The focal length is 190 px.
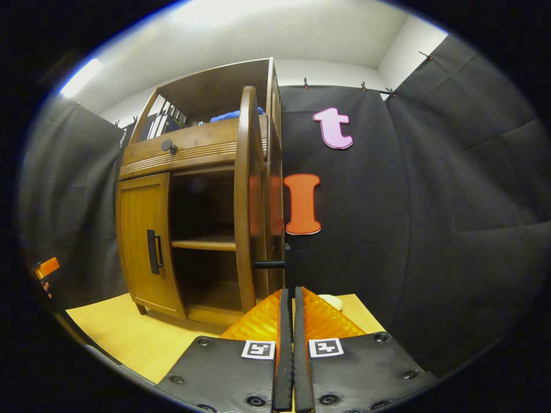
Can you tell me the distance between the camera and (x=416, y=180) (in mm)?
770

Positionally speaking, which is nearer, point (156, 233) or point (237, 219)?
point (237, 219)

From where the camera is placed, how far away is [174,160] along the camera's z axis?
474 mm

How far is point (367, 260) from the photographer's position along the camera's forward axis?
2.664ft

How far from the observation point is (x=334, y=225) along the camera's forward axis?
33.93 inches

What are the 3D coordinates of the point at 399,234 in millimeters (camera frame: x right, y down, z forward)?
(644, 162, 789)

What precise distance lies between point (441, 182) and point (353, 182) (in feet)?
1.612

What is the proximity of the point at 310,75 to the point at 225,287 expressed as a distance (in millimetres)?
1632

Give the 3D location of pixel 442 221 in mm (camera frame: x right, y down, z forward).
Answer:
(818, 75, 621)

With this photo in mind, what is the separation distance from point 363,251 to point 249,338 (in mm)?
898

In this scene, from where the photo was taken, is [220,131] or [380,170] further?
[380,170]

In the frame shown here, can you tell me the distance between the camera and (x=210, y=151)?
461 mm

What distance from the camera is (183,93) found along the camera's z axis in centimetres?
72.0

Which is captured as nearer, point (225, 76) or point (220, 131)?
point (220, 131)

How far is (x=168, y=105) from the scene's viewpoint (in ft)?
2.463

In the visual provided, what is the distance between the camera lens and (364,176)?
856 millimetres

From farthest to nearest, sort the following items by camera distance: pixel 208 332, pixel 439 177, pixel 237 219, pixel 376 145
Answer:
pixel 376 145, pixel 439 177, pixel 208 332, pixel 237 219

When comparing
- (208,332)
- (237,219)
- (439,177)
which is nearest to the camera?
(237,219)

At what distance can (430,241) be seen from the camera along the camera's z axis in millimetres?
666

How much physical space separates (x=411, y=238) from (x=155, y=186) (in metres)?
1.154

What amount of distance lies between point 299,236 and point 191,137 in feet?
2.234

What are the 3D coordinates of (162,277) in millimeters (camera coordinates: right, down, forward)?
(-356, 243, 451)
